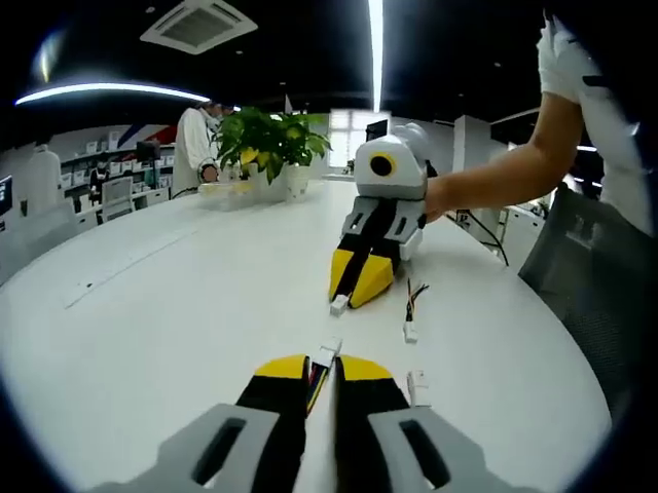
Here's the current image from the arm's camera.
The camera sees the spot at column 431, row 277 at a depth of 23.4 centimetres.
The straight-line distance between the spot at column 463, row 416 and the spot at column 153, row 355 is 20.4 centimetres.
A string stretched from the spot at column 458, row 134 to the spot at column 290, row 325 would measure 598.4 centimetres.
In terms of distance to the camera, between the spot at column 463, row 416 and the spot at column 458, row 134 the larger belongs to the spot at column 458, row 134.
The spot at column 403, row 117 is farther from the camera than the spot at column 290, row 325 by 449.7 centimetres.
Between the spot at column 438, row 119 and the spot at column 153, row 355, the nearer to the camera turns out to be the spot at column 153, row 355.
